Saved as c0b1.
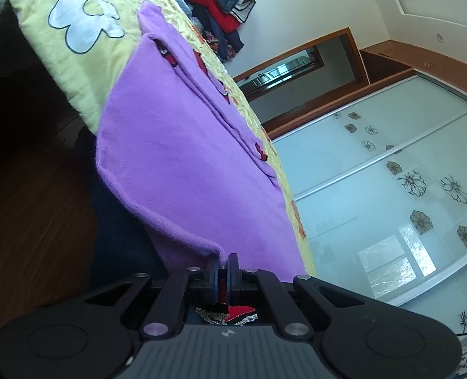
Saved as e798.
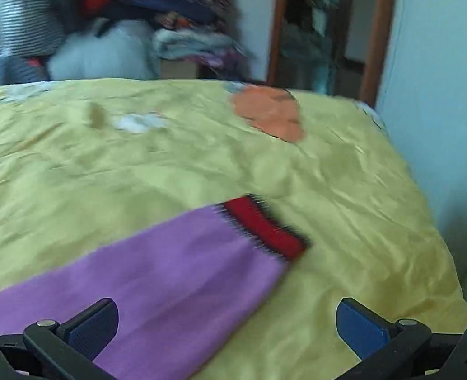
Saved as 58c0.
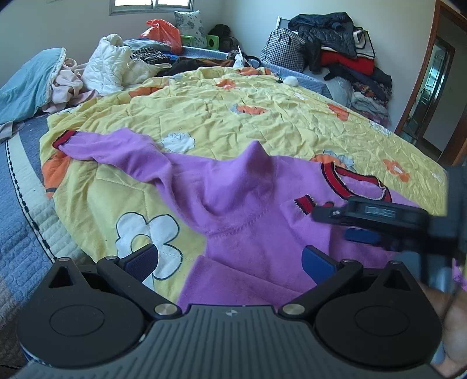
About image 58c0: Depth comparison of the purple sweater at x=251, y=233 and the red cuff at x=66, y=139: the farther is the red cuff.
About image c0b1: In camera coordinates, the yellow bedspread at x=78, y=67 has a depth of 175 mm.
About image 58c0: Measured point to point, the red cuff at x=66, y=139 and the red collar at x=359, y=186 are 592 mm apart.
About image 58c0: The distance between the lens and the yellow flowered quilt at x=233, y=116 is 492 mm.
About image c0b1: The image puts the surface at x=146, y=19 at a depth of 284 mm.
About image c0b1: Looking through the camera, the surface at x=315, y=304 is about 73 mm away.
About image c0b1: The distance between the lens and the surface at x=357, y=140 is 1402 mm.
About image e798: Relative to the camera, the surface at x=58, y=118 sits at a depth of 371 mm.
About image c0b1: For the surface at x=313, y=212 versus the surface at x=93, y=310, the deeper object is the surface at x=313, y=212.
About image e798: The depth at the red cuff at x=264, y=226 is 220 mm.
